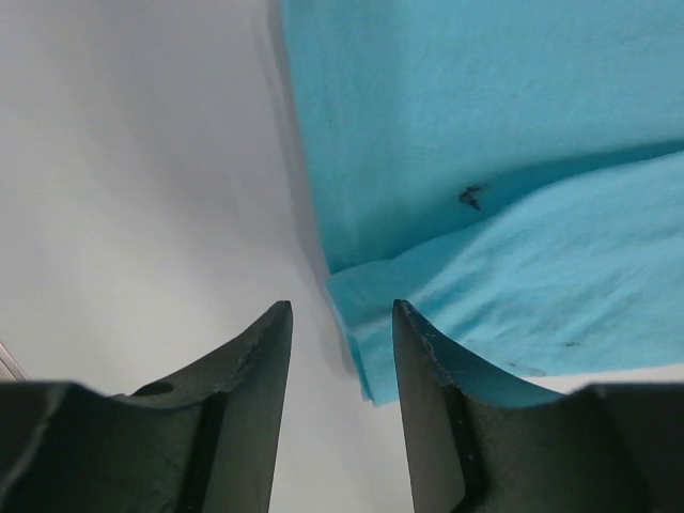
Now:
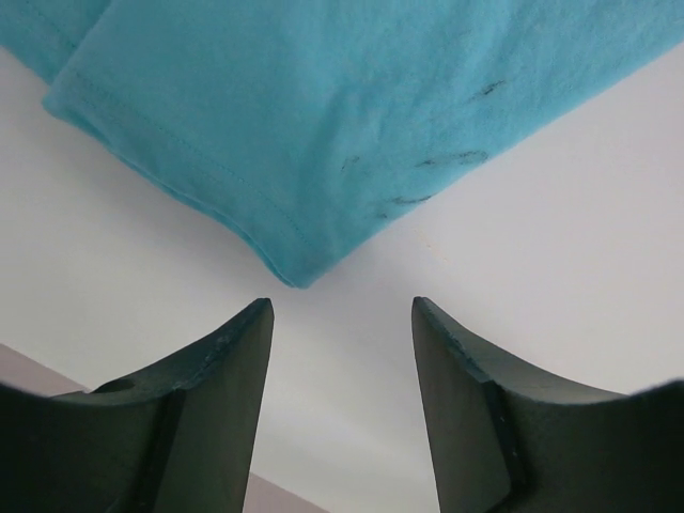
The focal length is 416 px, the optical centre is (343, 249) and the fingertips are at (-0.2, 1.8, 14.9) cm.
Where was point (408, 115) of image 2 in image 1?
[522, 336]
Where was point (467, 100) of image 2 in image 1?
[556, 344]
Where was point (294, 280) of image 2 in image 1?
[376, 400]
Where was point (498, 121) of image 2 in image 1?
[564, 362]
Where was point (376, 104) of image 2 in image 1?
[509, 321]
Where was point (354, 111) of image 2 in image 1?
[494, 319]
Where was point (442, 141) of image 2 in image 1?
[529, 358]
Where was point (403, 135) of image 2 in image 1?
[511, 344]
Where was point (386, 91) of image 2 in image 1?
[519, 317]
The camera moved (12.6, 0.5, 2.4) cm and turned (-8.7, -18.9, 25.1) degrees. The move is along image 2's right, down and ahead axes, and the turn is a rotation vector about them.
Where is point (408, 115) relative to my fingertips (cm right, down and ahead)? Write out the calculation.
Same point in image 1: (522, 336)
Lens distortion: small
Without the rotation = (522, 336) rotated by (8.7, 18.9, -25.1) degrees = (726, 148)
Disparity in x = 726 − 408 = 318 px
Pixels from centre = 726 − 343 = 383 px
Depth = (focal length × move right − pixels from centre × move ahead) / disparity = (416 × 12.6 − 383 × 2.4) / 318 = (5241.6 − 919.2) / 318 = 4322.4 / 318 = 13.6 cm
Right of the camera = (x − centre x) × depth / focal length = (408 − 343) × 13.6 / 416 = 2.1 cm
Down from the camera = (y − centre y) × depth / focal length = (115 − 249) × 13.6 / 416 = -4.4 cm
From the fingertips = (right, down, depth) − fingertips = (2.1, -4.4, 13.6) − (-0.2, 1.8, 14.9) = (2.3, -6.2, -1.3) cm
Is that point where the fingertips would close? no
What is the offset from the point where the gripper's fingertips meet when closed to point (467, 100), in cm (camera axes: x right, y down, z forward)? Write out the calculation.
Same point in image 1: (556, 344)
Lens distortion: small
Without the rotation = (556, 344) rotated by (8.7, 18.9, -25.1) degrees = (781, 137)
Disparity in x = 781 − 467 = 314 px
Pixels from centre = 781 − 343 = 438 px
Depth = (focal length × move right − pixels from centre × move ahead) / disparity = (416 × 12.6 − 438 × 2.4) / 314 = (5241.6 − 1051.2) / 314 = 4190.4 / 314 = 13.3 cm
Right of the camera = (x − centre x) × depth / focal length = (467 − 343) × 13.3 / 416 = 4.0 cm
Down from the camera = (y − centre y) × depth / focal length = (100 − 249) × 13.3 / 416 = -4.8 cm
From the fingertips = (right, down, depth) − fingertips = (4.0, -4.8, 13.3) − (-0.2, 1.8, 14.9) = (4.2, -6.6, -1.6) cm
Is that point where the fingertips would close? no
